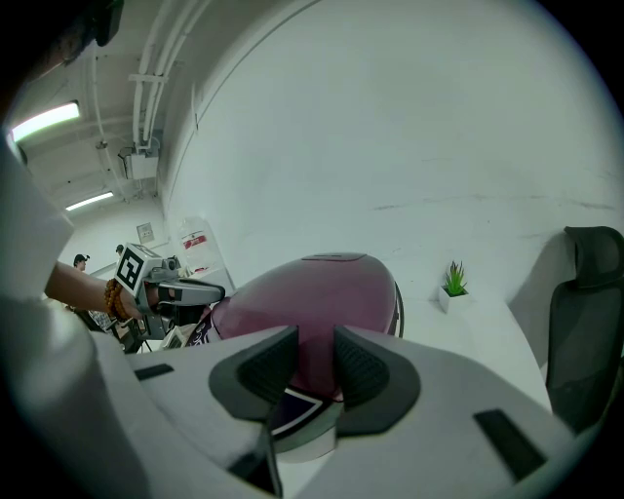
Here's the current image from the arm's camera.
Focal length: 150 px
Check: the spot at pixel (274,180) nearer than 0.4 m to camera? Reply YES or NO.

NO.

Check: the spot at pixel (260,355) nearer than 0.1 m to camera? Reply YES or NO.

YES.

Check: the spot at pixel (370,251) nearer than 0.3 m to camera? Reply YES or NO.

NO.

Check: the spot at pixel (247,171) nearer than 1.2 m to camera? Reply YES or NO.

YES.

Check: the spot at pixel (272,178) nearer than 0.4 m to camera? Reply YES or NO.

NO.

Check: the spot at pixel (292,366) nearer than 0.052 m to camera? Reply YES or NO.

NO.

